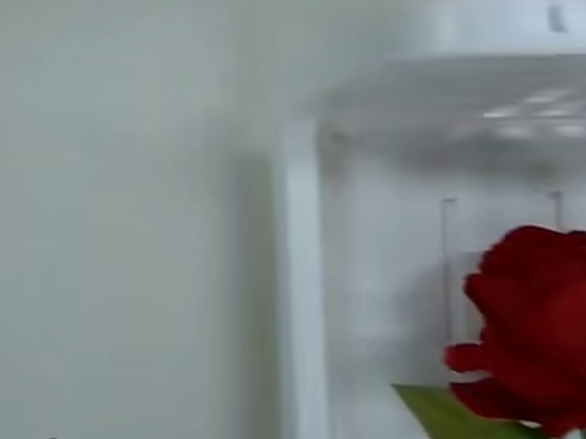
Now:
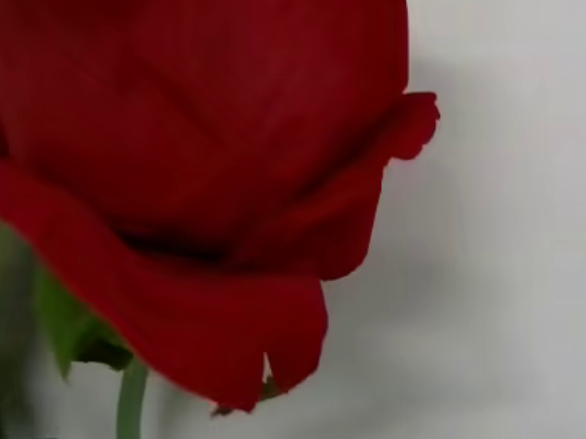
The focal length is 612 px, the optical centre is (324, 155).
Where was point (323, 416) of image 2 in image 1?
out of view
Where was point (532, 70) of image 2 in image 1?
out of view
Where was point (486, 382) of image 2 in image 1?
out of view
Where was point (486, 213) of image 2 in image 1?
out of view
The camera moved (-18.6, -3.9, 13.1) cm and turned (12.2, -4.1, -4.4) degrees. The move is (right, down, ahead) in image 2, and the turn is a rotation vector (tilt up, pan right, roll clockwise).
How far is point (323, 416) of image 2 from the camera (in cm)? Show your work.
In image 1: out of view, so can't triangulate
Estimated depth ≈ 12.2 cm
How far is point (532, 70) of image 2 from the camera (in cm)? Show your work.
In image 1: out of view, so can't triangulate
Estimated depth ≈ 13.8 cm
